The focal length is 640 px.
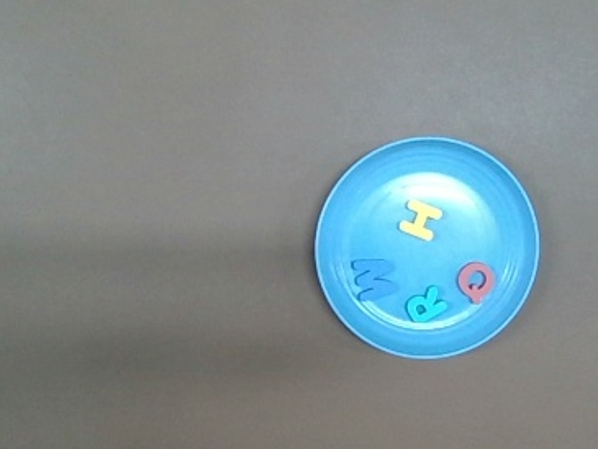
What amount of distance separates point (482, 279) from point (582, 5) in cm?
25.2

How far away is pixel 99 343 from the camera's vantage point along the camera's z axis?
24.07 inches

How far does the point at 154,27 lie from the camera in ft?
1.90

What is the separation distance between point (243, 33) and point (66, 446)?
42.3cm

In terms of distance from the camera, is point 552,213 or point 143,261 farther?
point 143,261

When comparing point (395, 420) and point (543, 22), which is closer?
point (543, 22)

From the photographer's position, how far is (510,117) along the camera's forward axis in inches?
21.78

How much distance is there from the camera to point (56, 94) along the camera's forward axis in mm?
594

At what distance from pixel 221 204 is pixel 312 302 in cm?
12.1

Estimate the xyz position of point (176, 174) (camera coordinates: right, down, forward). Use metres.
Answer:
(-0.108, -0.043, 0.589)

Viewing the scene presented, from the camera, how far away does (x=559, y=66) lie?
1.787ft

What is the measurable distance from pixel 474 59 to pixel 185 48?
25.0cm

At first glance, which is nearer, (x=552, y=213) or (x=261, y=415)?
(x=552, y=213)

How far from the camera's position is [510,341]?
1.870ft

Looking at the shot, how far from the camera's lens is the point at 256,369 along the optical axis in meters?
0.60

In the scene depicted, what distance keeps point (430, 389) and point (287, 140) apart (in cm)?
26.6

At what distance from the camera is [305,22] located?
0.56 meters

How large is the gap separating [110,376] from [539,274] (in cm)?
41.4

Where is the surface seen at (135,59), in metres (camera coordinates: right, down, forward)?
(-0.140, -0.141, 0.584)

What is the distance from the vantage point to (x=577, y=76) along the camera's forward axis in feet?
1.78

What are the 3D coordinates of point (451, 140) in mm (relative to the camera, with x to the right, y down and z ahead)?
(130, -72, 538)
